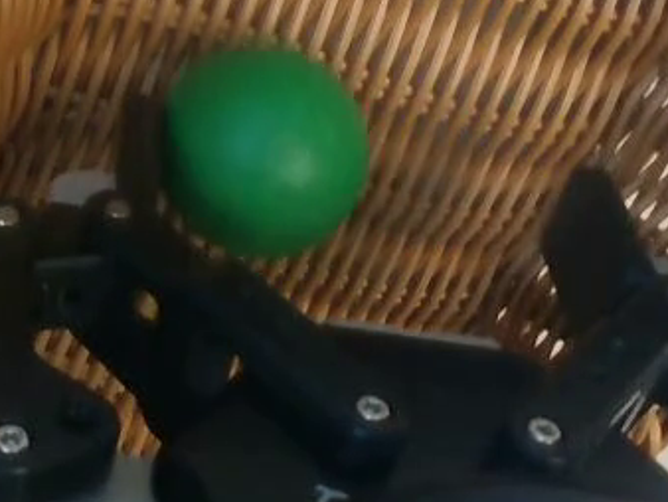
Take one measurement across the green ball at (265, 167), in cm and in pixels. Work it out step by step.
True size: about 3.9 cm
Endpoints: (265, 50), (265, 255)
Apparent size = 255 - 50 = 205 px
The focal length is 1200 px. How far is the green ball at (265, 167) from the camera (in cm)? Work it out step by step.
Distance from the camera = focal length * true size / apparent size = 1200 * 3.9 / 205 = 22.8 cm
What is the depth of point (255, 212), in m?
0.226
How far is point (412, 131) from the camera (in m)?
0.276
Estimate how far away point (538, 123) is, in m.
0.277
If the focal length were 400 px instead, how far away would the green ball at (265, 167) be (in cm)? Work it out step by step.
Distance from the camera = focal length * true size / apparent size = 400 * 3.9 / 205 = 7.6 cm
